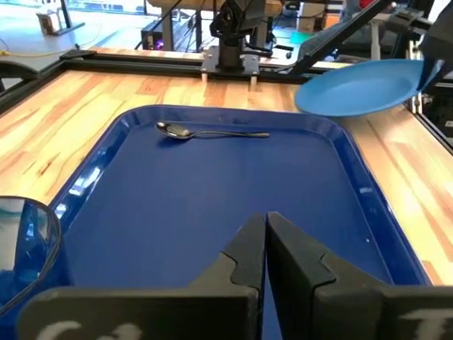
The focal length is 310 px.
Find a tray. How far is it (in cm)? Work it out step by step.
Position in the image: (158, 198)
Edge pixels: (56, 198), (381, 194)
Span in pixels = sqrt((381 - 56)^2 + (198 - 194)^2) = 325 px
Physical span ≈ 34.7 cm
Distance = focal length * physical span / span in pixels = 310 * 34.7 / 325 = 33.1 cm
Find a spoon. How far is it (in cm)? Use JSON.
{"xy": [172, 130], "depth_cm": 45.5}
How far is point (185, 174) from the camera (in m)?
0.390
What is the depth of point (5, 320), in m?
0.126
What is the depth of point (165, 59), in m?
0.720
